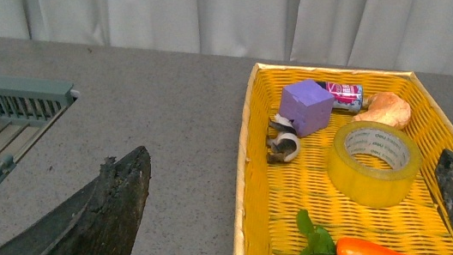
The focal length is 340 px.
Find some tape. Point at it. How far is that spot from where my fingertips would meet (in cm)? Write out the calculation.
Where the fingertips would meet: at (293, 159), depth ≈ 10.2 cm
Tape: at (372, 186), depth ≈ 40.2 cm
Ahead = object depth - fingertip depth = 40.2 - 10.2 = 30.0 cm
Right of the fingertips ≈ 12.4 cm
Down from the fingertips ≈ 8.7 cm
Distance = sqrt(ahead^2 + right^2 + down^2) = sqrt(30.0^2 + 12.4^2 + 8.7^2) = 33.6 cm
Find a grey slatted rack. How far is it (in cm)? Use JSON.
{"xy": [23, 106], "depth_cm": 62.0}
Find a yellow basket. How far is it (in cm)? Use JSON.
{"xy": [271, 192], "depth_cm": 42.9}
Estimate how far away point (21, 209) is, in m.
0.401
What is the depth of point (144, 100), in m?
0.600
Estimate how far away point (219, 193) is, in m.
0.434
